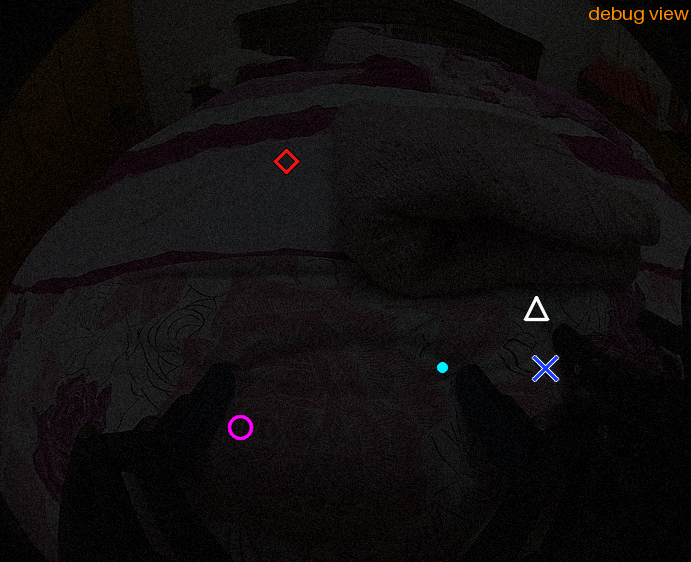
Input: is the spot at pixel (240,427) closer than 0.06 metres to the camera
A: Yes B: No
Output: B
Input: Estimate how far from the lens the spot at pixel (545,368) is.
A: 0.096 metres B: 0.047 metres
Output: A
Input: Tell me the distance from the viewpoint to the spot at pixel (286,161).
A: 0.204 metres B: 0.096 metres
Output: A
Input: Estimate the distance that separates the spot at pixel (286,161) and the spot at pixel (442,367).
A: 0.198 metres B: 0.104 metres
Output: A
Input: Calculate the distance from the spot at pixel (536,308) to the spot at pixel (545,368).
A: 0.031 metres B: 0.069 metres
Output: A
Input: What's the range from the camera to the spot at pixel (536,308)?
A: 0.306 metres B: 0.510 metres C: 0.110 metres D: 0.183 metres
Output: C
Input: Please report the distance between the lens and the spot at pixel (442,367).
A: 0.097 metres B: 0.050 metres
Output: A
